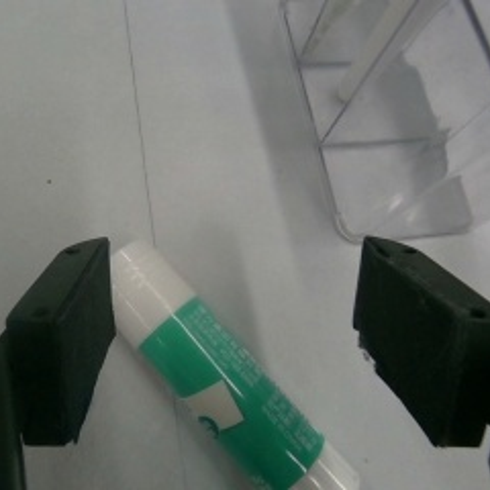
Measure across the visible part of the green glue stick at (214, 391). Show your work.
Real span ≈ 2.3 cm
Endpoints: (193, 410), (252, 357)
Span in the image = sqrt((252 - 193)^2 + (410 - 357)^2) = 79 px
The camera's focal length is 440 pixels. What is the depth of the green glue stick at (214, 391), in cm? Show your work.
Depth = focal length * real span / span in the image = 440 * 2.3 / 79 = 12.8 cm
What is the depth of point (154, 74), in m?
0.186
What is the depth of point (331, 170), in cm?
17.3
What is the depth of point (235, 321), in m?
0.156
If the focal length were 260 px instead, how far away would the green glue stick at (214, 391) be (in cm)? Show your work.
Depth = focal length * real span / span in the image = 260 * 2.3 / 79 = 7.6 cm
